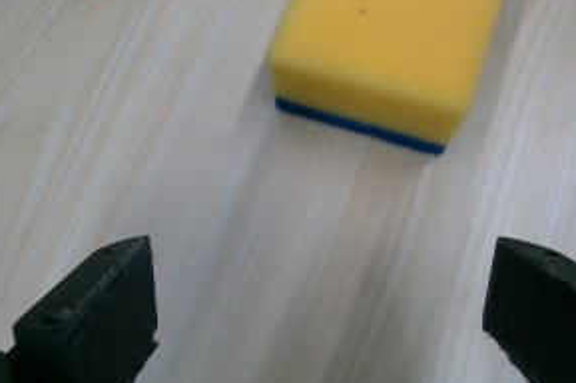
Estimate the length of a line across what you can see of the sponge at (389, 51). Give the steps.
Actual size ≈ 6.7 cm
Edges: (282, 19), (477, 78)
Size in the image = √((477 - 282)² + (78 - 19)²) = 204 px
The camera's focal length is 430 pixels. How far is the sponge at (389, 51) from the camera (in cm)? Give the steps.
Distance = focal length · actual size / size in the image = 430 · 6.7 / 204 = 14.1 cm
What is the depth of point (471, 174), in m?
0.166
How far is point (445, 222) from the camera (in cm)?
16.2
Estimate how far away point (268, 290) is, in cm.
16.3
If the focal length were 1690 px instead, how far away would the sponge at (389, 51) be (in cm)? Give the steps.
Distance = focal length · actual size / size in the image = 1690 · 6.7 / 204 = 55.5 cm
